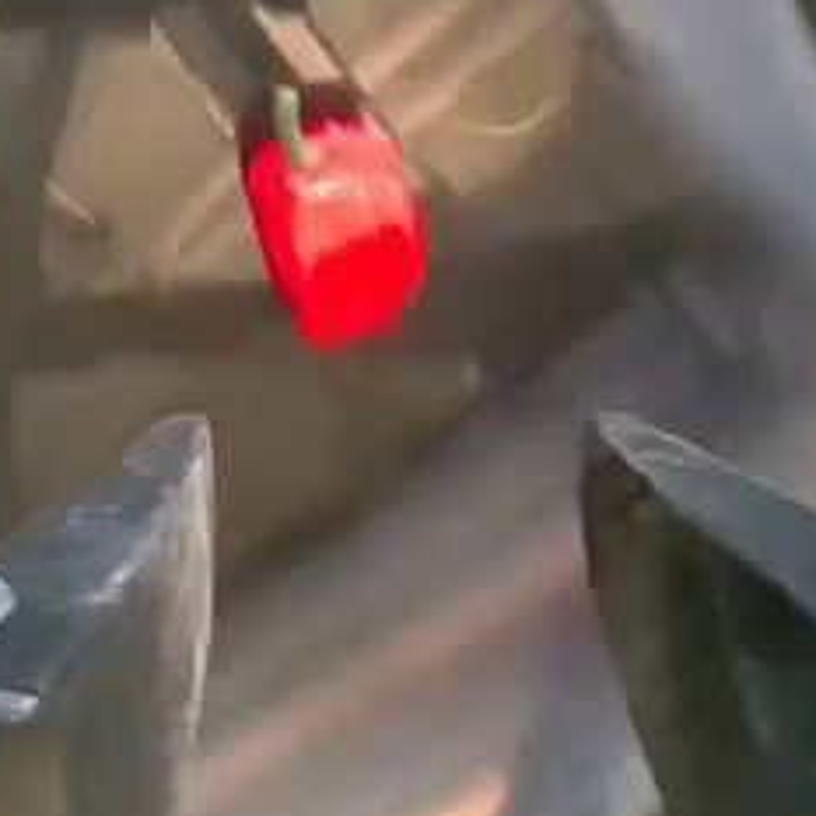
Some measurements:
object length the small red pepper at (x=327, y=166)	1.6in.
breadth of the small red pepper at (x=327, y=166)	1.0in.
